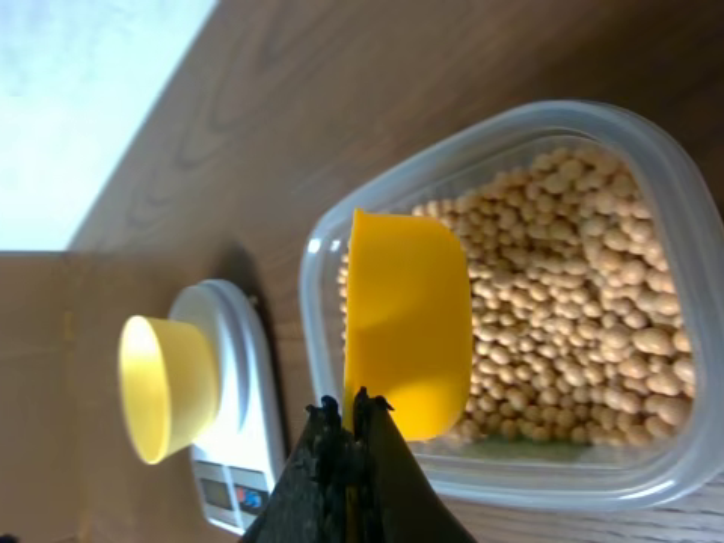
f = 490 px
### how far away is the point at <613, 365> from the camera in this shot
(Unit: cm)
15.5 cm

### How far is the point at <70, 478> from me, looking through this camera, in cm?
98.5 cm

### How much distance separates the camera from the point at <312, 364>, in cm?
22.7 cm

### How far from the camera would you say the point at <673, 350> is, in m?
0.137 m

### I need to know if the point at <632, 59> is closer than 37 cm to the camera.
yes

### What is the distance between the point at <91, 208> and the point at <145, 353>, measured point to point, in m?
0.557 m

